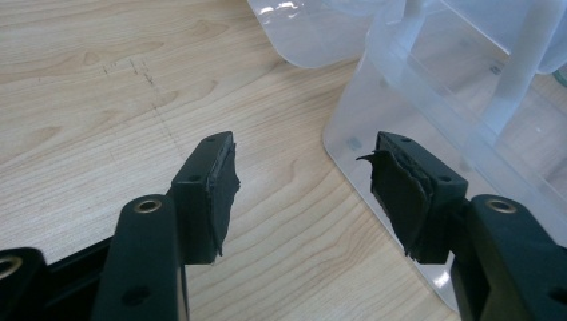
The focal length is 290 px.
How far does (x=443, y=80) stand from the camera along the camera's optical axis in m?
0.317

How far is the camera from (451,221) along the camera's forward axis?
0.077m

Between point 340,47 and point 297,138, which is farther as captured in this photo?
point 340,47

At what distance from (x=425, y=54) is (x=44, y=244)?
388mm

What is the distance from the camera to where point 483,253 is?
2.43 inches

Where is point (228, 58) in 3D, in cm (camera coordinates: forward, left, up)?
(26.2, 5.0, 9.3)

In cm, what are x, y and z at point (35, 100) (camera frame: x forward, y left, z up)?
(20.0, 17.3, 4.2)

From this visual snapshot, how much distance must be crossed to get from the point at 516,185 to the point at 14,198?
25.7 centimetres

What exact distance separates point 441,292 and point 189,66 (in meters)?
0.257

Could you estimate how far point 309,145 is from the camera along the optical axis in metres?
0.232

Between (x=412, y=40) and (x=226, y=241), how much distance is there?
0.153 metres

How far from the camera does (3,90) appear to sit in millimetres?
199

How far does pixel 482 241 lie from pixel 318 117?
0.636ft

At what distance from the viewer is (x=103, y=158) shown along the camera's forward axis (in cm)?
19.0

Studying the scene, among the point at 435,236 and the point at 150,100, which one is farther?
the point at 150,100

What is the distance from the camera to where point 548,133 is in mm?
312

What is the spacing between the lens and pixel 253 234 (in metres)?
0.186

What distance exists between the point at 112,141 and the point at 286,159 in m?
0.122

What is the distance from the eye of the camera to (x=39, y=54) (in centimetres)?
22.1

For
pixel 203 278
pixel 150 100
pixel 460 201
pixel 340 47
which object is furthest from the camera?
pixel 340 47

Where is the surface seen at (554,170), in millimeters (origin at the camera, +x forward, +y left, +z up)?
(282, -266, -10)

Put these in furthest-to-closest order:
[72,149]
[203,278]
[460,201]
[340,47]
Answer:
[340,47], [72,149], [203,278], [460,201]

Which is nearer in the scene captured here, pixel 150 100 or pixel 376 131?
pixel 376 131
